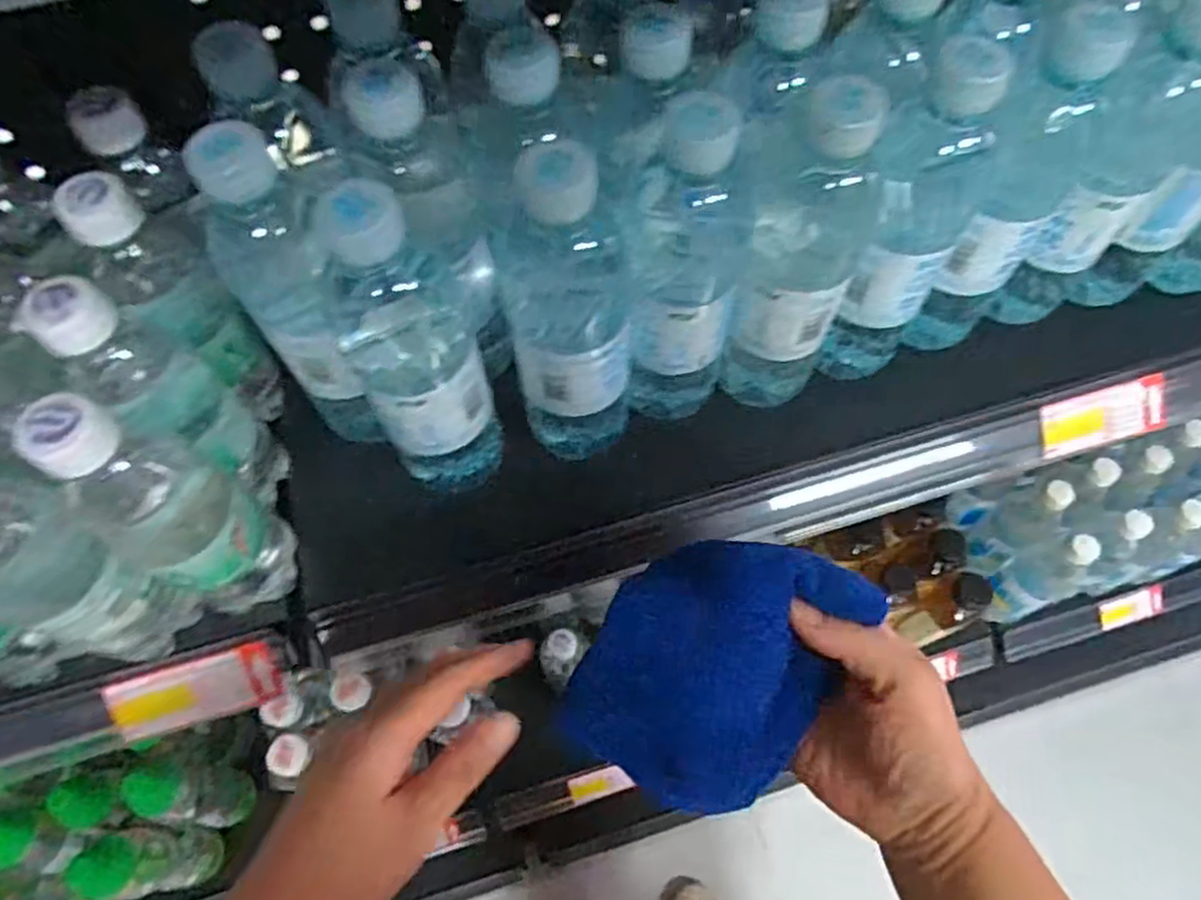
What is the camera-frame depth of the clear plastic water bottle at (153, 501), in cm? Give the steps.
Edge pixels: (13, 424), (296, 580)
True span across the view: about 16.1 cm
Span in the image = sqrt((296 - 13)^2 + (580 - 424)^2) = 323 px
Focal length: about 750 px
Distance from the camera = focal length * true span / span in the image = 750 * 16.1 / 323 = 37.4 cm
